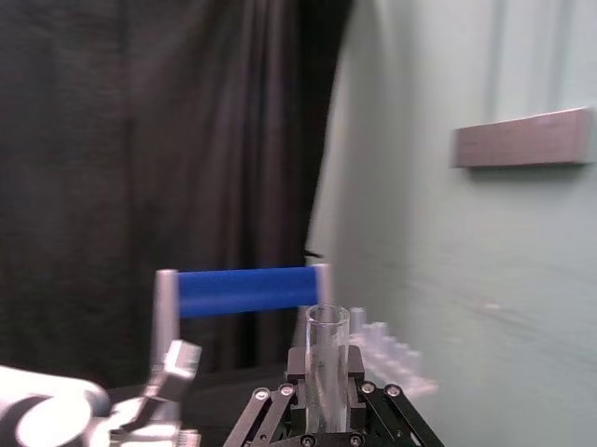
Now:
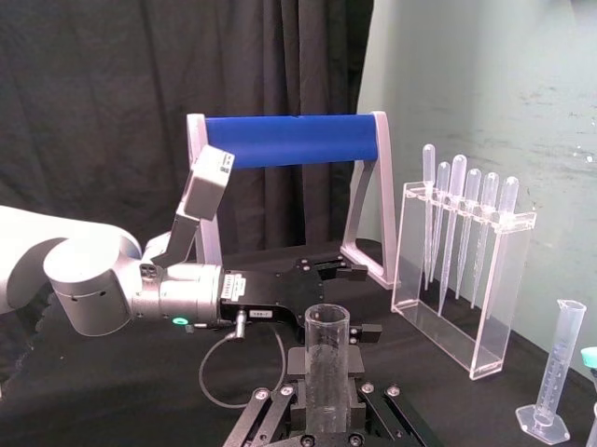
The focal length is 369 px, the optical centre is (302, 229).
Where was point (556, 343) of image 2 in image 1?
out of view
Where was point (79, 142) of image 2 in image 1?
out of view
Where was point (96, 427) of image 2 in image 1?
out of view
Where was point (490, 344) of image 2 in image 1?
out of view
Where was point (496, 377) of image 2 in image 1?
out of view
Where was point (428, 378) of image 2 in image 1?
out of view
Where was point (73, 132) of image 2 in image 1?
out of view
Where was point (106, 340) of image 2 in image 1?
out of view
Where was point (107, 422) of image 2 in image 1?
out of view
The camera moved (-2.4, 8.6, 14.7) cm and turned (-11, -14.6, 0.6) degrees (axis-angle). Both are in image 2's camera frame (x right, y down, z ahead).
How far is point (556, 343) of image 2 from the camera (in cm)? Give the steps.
Same point in image 1: out of view, so can't triangulate
Depth by eye ≈ 31.7 cm
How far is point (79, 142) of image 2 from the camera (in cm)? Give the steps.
Same point in image 1: out of view, so can't triangulate
Depth by eye ≈ 102.7 cm
